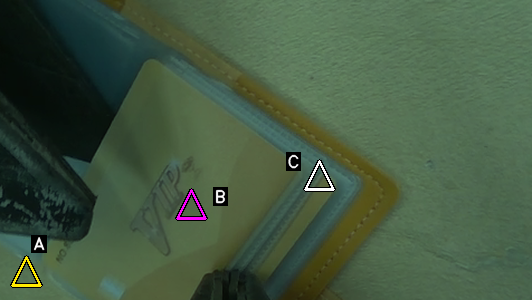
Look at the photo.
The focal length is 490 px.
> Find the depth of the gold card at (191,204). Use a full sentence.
The z-distance from the camera to the gold card at (191,204) is 150mm.
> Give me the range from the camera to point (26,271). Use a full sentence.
In camera coordinates, point (26,271) has a depth of 182mm.
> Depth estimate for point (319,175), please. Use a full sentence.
Seen from the camera, point (319,175) lies at a depth of 144mm.
